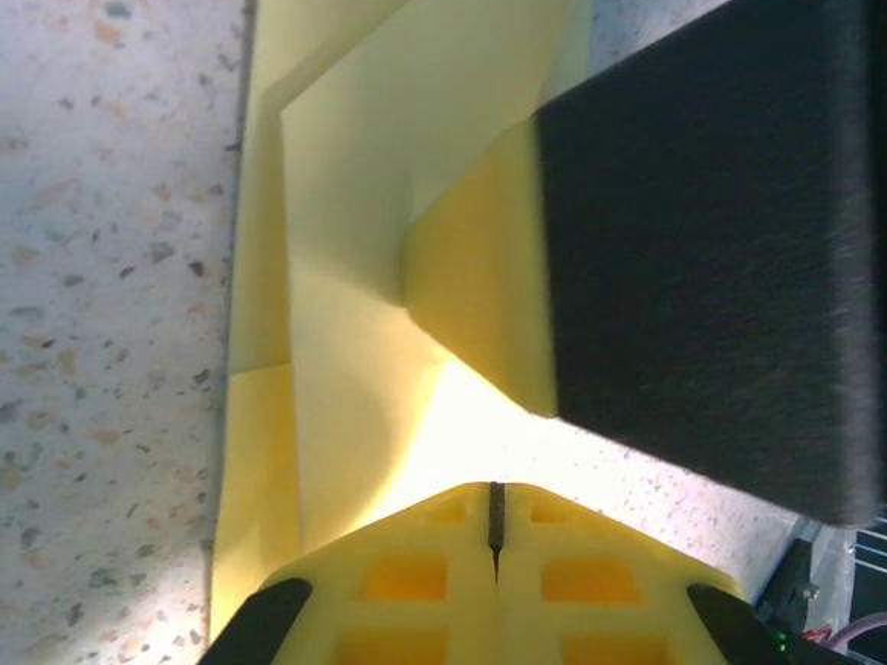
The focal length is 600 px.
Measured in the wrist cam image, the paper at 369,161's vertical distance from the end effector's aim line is five centimetres up.
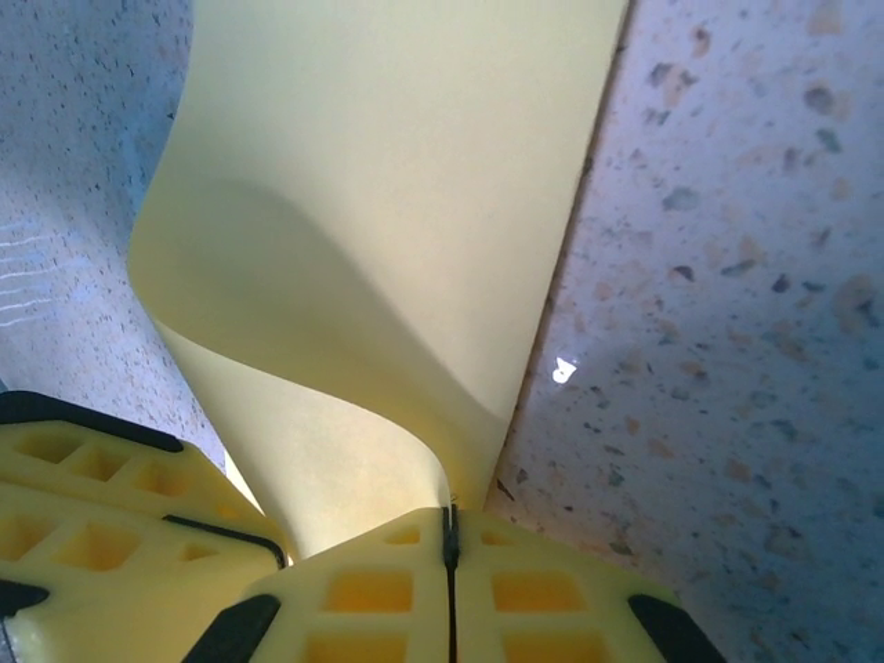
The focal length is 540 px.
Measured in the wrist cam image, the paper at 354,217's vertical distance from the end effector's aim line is five centimetres up.
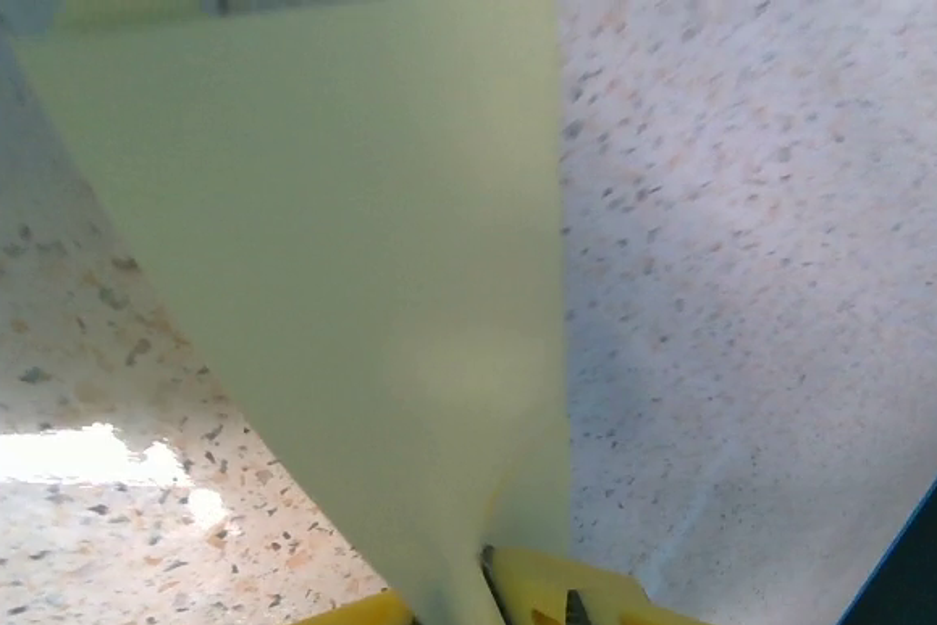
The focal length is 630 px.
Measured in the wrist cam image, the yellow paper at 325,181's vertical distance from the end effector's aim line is six centimetres up.
